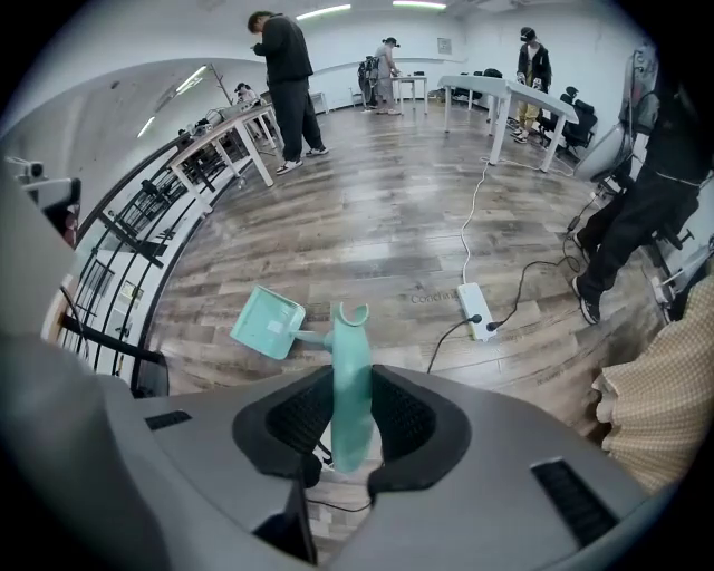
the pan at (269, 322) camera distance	612 millimeters
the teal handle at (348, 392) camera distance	96 millimeters
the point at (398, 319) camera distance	628 millimeters
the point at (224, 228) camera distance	1270 millimeters
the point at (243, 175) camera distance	2009 millimeters
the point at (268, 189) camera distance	1468 millimeters
